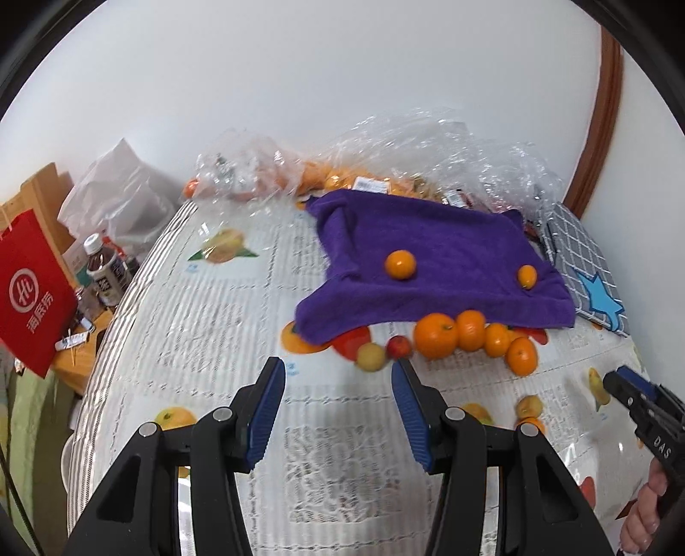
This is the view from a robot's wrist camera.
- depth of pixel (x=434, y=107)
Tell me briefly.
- Somewhere near 404 mm.
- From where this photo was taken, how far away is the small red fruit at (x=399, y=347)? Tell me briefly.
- Around 218 mm.
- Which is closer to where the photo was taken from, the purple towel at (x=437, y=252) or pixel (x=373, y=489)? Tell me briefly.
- That would be pixel (x=373, y=489).
